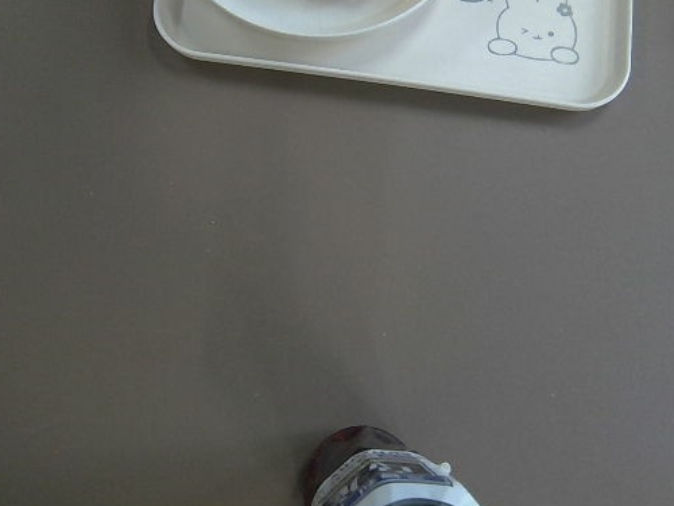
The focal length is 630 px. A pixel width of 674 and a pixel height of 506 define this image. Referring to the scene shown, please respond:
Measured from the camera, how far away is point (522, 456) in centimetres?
36.1

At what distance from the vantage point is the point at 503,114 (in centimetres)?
40.2

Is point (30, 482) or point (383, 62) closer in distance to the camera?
point (30, 482)

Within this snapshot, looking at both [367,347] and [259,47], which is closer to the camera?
[367,347]

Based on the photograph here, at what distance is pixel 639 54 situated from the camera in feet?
1.35

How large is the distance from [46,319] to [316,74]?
0.22m

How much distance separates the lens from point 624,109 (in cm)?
40.5

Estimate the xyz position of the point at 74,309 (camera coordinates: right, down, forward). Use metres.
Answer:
(-0.154, 0.033, 0.369)

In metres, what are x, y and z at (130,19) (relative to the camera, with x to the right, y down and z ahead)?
(-0.136, -0.153, 0.407)

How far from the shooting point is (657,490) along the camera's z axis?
0.36m

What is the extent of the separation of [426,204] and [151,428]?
8.21 inches

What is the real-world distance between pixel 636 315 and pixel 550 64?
0.551 feet

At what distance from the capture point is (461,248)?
1.258 ft

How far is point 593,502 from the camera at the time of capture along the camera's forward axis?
0.36 metres

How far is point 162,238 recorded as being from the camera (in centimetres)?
37.9

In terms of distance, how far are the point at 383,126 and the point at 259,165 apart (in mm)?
83

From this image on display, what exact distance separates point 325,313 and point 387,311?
0.121ft

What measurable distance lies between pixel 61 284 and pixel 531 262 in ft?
0.93

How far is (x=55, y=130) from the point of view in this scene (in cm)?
39.1

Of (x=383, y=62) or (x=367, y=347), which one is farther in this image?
(x=383, y=62)

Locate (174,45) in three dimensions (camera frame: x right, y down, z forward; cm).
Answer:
(-10.3, -13.2, 39.3)
